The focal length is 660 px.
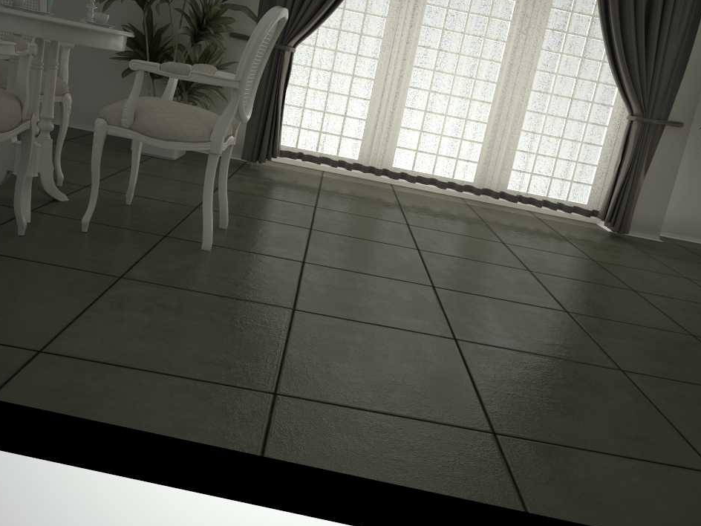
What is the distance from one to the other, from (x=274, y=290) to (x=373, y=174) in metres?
3.16

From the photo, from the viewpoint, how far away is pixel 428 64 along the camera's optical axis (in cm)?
500

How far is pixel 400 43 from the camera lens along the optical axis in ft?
16.2

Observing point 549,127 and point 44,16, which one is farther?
point 549,127

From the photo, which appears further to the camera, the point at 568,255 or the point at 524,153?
the point at 524,153

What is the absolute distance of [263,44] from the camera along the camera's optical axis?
2.68 metres

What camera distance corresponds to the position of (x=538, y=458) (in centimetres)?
172

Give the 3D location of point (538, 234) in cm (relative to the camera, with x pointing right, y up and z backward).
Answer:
(132, 20, -464)

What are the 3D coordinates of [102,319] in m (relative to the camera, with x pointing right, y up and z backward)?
(-0.73, -0.17, -1.96)

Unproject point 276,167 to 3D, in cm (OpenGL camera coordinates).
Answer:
(-59, 76, -519)

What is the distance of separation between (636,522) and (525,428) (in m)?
0.38

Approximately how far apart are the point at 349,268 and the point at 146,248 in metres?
0.87

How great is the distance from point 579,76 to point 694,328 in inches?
98.9

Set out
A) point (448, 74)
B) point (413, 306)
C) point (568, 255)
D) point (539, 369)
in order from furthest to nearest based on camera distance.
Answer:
point (448, 74), point (568, 255), point (413, 306), point (539, 369)

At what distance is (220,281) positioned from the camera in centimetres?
247

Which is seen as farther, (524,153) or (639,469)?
(524,153)

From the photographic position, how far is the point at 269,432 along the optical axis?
1.58 m

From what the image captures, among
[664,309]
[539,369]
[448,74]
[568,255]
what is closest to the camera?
[539,369]

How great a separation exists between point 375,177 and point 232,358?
378 centimetres

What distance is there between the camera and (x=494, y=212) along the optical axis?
520 centimetres

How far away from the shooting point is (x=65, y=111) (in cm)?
318

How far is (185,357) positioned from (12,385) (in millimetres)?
438

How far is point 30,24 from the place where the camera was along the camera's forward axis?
2.35 meters
